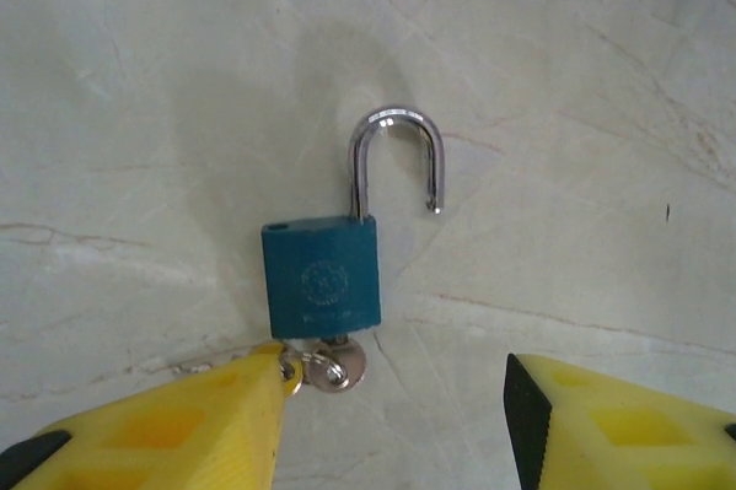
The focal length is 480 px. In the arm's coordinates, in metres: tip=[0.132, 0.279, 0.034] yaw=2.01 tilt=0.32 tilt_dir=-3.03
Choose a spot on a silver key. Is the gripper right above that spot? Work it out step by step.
Silver key: pixel (334, 367)
Going straight down, the gripper lands at: (383, 327)
Error right in the image ≈ -0.013 m
Error up in the image ≈ -0.008 m
Image right, in the arm's axes = (cos(yaw), sin(yaw)) = (cos(2.01), sin(2.01)) = (-0.425, 0.905)
Image up, in the arm's axes = (-sin(yaw), cos(yaw)) = (-0.905, -0.425)
Move = error right · image right + error up · image up = -0.013 · (-0.425, 0.905) + (-0.008) · (-0.905, -0.425) = (0.013, -0.008) m
New position = tip + move = (0.132, 0.279) + (0.013, -0.008) = (0.145, 0.271) m
Distance to move = √(0.013² + (-0.008)²) = 0.015 m
Lined up (within 0.02 m)? 0.015 < 0.02, so yes
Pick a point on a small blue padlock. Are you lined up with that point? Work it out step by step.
Small blue padlock: pixel (321, 260)
Going straight down, the gripper lands at: (383, 327)
Error right in the image ≈ -0.014 m
Error up in the image ≈ 0.021 m
Image right, in the arm's axes = (cos(yaw), sin(yaw)) = (cos(2.01), sin(2.01)) = (-0.425, 0.905)
Image up, in the arm's axes = (-sin(yaw), cos(yaw)) = (-0.905, -0.425)
Move = error right · image right + error up · image up = -0.014 · (-0.425, 0.905) + 0.021 · (-0.905, -0.425) = (-0.013, -0.022) m
New position = tip + move = (0.132, 0.279) + (-0.013, -0.022) = (0.119, 0.257) m
Distance to move = √((-0.013)² + (-0.022)²) = 0.026 m
Lined up (within 0.02 m)? 0.026 ≥ 0.02, so no
